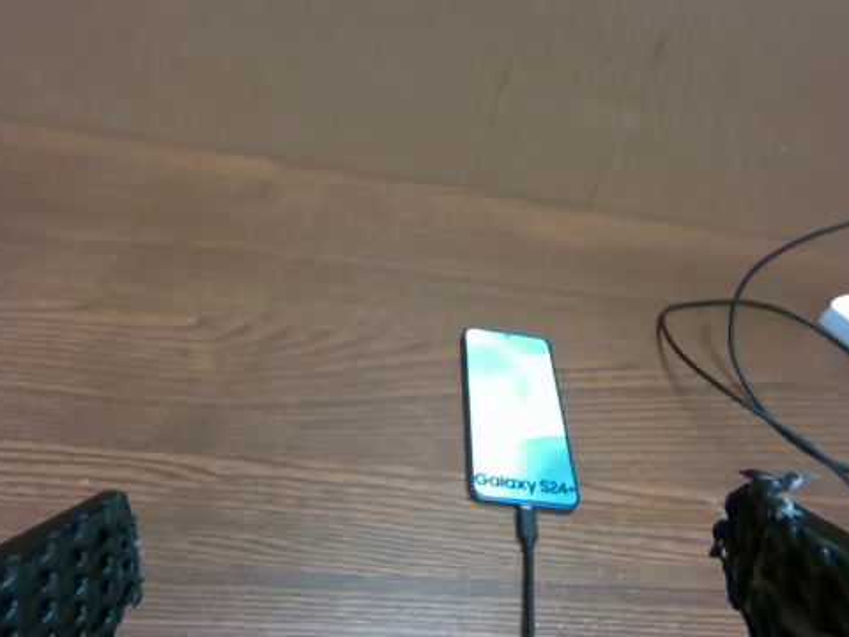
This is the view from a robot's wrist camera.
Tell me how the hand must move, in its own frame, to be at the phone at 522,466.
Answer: right: 7.4 centimetres; down: 19.2 centimetres; forward: 24.0 centimetres
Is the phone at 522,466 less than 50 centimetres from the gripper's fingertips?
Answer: yep
